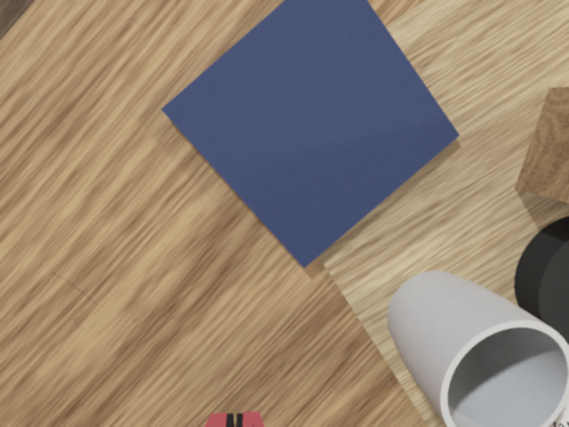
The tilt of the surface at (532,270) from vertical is 0°.
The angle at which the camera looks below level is 74°.
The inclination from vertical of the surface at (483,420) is 1°.
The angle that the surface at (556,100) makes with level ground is 90°.
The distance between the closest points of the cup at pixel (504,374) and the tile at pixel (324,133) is 4.3 cm.
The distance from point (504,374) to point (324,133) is 13.9 cm.
